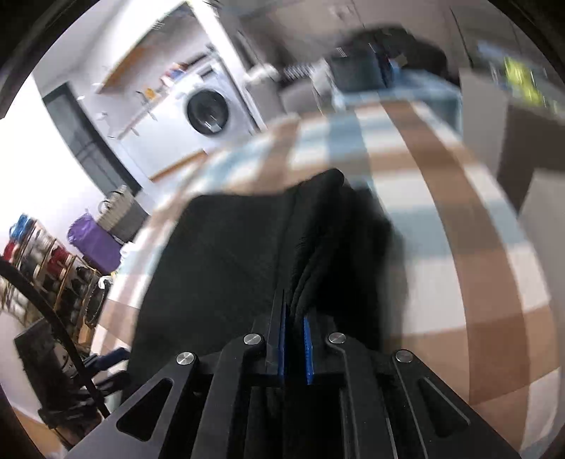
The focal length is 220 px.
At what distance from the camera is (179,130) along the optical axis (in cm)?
205.4

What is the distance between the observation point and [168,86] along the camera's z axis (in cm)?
159.5

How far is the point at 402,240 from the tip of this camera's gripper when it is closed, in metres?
0.126

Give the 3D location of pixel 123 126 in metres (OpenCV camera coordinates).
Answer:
(-2.386, -1.662, 2.023)

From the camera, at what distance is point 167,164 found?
250.4 centimetres

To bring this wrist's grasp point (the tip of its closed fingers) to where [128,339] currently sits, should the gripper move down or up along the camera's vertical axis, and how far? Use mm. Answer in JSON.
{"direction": "down", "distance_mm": 113}

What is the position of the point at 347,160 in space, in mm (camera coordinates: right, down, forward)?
(88, -128, 310)

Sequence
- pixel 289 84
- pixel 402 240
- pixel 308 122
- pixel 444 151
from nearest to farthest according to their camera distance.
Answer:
1. pixel 402 240
2. pixel 444 151
3. pixel 308 122
4. pixel 289 84

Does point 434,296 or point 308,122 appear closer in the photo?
point 434,296

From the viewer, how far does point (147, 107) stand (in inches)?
70.69

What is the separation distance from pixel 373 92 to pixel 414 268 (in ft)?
3.113

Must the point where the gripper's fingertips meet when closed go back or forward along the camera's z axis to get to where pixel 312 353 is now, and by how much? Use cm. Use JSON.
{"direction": "back", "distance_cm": 5.6}

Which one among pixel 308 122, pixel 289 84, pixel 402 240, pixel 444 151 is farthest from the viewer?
pixel 289 84

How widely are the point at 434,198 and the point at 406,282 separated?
11.2 cm

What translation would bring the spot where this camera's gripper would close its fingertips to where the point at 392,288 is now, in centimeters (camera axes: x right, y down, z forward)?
(8.4, 0.1, 3.4)

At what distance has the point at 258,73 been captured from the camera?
1293 millimetres

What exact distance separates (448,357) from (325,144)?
1.252ft

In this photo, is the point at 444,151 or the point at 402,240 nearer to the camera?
the point at 402,240

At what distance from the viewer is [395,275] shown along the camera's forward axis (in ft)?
0.554

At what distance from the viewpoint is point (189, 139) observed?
2161 mm

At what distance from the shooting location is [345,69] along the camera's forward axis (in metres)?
0.702

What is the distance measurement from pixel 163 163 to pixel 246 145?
2.721 metres

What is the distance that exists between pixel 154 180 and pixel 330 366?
3.581m

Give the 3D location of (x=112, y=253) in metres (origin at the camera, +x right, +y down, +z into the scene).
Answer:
(-1.418, 0.084, 1.281)

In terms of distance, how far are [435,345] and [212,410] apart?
15.3 cm

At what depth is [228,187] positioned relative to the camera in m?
0.407

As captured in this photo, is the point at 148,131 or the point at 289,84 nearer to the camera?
the point at 289,84
